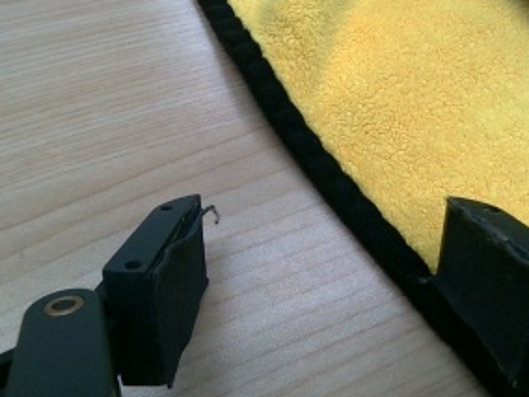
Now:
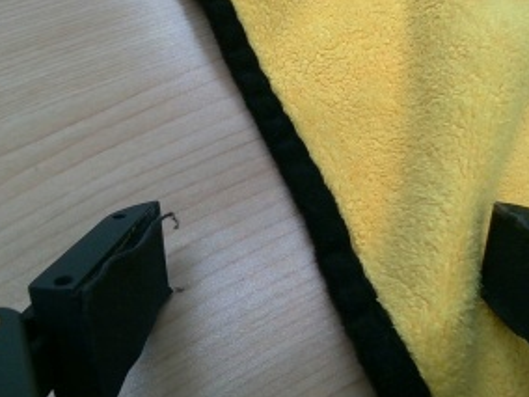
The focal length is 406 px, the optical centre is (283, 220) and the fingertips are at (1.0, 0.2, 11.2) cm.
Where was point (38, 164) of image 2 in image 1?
[24, 250]
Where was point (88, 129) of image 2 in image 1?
[83, 212]
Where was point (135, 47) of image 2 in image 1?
[145, 117]
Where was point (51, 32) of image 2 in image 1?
[57, 92]
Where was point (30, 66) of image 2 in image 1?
[31, 130]
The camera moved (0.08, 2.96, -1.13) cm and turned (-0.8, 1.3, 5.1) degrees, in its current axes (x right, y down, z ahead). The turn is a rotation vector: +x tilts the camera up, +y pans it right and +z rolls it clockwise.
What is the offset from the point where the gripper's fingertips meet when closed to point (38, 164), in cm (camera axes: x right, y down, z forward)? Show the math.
Same point in image 1: (24, 250)
Lens distortion: small
Without the rotation = (24, 250) rotated by (0.8, -1.3, -5.1) degrees = (15, 268)
Disparity in y = 268 - 164 = 104 px
Pixels from centre = 268 - 220 = 48 px
Depth = (focal length × move down - pixels from centre × move ahead) / disparity = (406 × 2.96 - 48 × (-1.13)) / 104 = (1201.76 - (-54.24)) / 104 = 1256 / 104 = 12.1 cm
Right of the camera = (x - centre x) × depth / focal length = (38 - 283) × 12.1 / 406 = -7.3 cm
Down from the camera = (y - centre y) × depth / focal length = (164 - 220) × 12.1 / 406 = -1.7 cm
From the fingertips = (right, down, depth) - fingertips = (-7.3, -1.7, 12.1) - (1.0, 0.2, 11.2) = (-8.3, -1.9, 0.9) cm
If I closed now, would that point be between the fingertips? no
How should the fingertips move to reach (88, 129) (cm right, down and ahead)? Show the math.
Same point in image 1: (83, 212)
Lens distortion: small
Without the rotation = (83, 212) rotated by (0.8, -1.3, -5.1) degrees = (71, 225)
Disparity in y = 225 - 129 = 96 px
Pixels from centre = 225 - 220 = 5 px
Depth = (focal length × move down - pixels from centre × move ahead) / disparity = (406 × 2.96 - 5 × (-1.13)) / 96 = (1201.76 - (-5.65)) / 96 = 1207.41 / 96 = 12.6 cm
Right of the camera = (x - centre x) × depth / focal length = (88 - 283) × 12.6 / 406 = -6.1 cm
Down from the camera = (y - centre y) × depth / focal length = (129 - 220) × 12.6 / 406 = -2.8 cm
From the fingertips = (right, down, depth) - fingertips = (-6.1, -2.8, 12.6) - (1.0, 0.2, 11.2) = (-7.1, -3.0, 1.4) cm
If I closed now, would that point be between the fingertips? no
